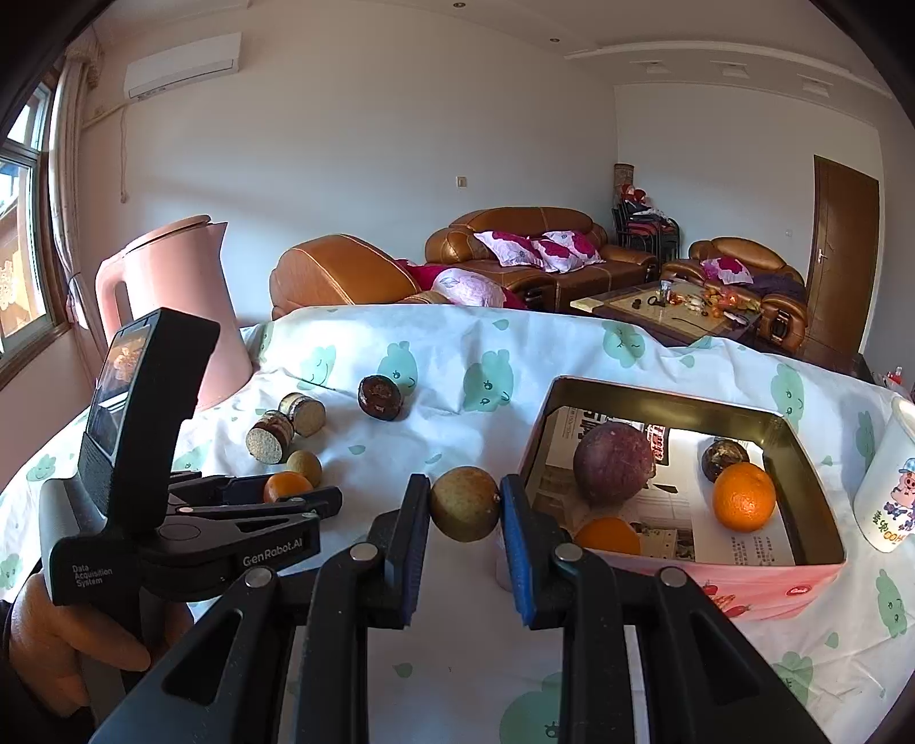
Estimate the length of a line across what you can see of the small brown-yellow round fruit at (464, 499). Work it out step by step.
Actual size ~ 2.5 cm
Edges: (464, 466), (464, 541)
Apparent size = 541 - 466 = 75 px
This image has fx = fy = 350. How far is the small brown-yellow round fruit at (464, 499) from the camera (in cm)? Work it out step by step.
Distance from the camera = focal length * actual size / apparent size = 350 * 2.5 / 75 = 11.7 cm
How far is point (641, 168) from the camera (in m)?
3.284
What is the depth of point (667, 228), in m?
3.136
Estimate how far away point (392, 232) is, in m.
2.354
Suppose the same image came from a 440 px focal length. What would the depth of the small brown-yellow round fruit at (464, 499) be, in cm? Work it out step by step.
Distance from the camera = focal length * actual size / apparent size = 440 * 2.5 / 75 = 14.7 cm
